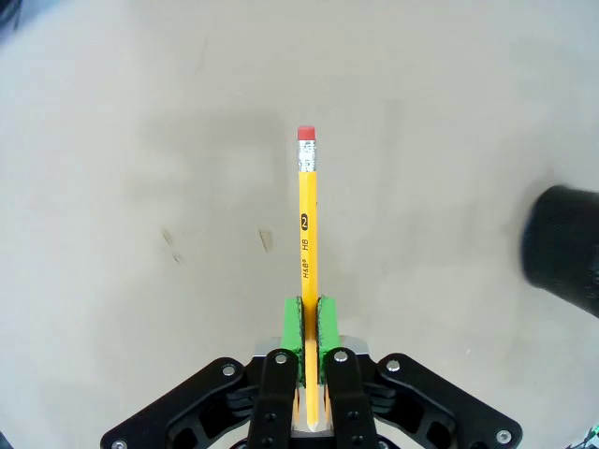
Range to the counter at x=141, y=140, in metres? 0.175
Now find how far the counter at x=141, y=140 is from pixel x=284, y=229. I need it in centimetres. 9.7
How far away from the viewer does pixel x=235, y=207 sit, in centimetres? 18.7
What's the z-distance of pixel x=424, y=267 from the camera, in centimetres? 20.2
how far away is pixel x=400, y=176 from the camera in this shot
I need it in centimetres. 18.9
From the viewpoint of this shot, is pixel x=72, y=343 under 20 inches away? yes
